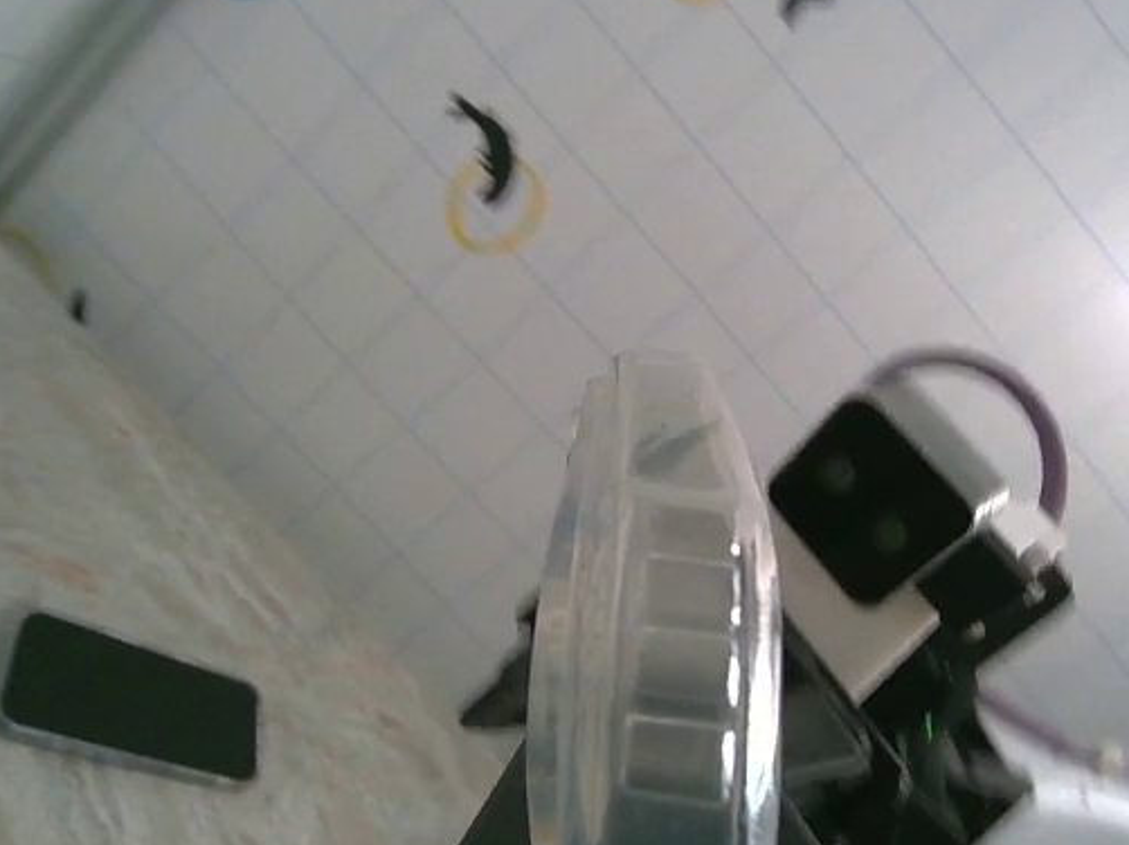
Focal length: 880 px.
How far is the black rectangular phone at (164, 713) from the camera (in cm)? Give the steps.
Real span ≈ 14.1 cm
Endpoints: (8, 669), (255, 739)
Span in the image = sqrt((255 - 8)^2 + (739 - 669)^2) = 257 px
Depth = focal length * real span / span in the image = 880 * 14.1 / 257 = 48.3 cm
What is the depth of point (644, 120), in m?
0.657
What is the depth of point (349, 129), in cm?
67.9
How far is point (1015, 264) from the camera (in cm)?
65.8
